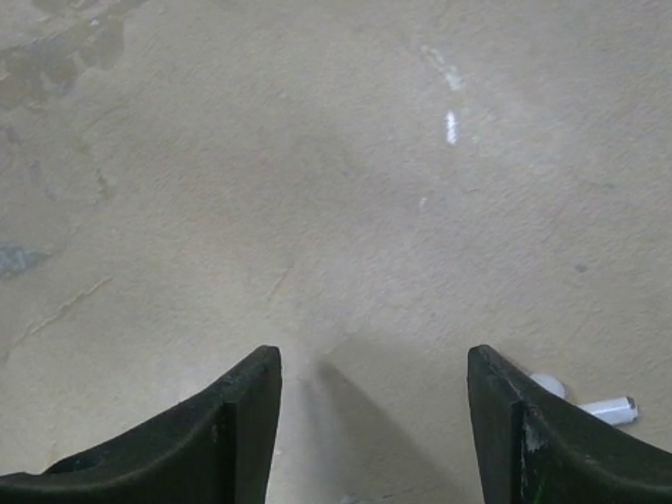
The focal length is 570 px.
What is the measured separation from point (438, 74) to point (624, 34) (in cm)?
5.1

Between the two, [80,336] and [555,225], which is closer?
[555,225]

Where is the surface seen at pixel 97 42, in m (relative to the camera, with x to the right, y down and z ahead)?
(-0.084, -0.073, 0.212)

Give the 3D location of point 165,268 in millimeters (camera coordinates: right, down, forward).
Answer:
(-54, 6, 187)

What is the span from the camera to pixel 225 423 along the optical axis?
0.317 ft

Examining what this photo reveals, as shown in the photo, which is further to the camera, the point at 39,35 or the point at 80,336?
the point at 39,35

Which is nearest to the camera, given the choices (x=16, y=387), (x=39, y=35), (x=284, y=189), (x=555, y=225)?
(x=555, y=225)

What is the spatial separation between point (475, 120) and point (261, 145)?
0.066m

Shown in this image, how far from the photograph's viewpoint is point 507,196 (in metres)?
0.155

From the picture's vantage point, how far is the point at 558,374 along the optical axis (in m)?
0.142

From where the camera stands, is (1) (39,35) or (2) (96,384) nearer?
(2) (96,384)

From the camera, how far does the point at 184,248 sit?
0.186 m

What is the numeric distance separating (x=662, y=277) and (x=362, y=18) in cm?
11.5

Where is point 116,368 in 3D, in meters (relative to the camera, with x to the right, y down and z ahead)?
(-0.071, 0.038, 0.187)

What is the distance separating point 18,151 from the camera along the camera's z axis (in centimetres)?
21.6

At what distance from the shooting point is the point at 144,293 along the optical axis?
0.188 meters

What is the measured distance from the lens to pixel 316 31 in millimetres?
184

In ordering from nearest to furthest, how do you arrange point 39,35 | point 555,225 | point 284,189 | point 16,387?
point 555,225
point 284,189
point 16,387
point 39,35

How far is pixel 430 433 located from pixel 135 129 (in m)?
0.139

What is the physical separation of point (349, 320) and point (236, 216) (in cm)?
5.0

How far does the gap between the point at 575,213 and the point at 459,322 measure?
42mm

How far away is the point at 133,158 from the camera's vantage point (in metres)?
0.199

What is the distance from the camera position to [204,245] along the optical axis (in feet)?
0.602
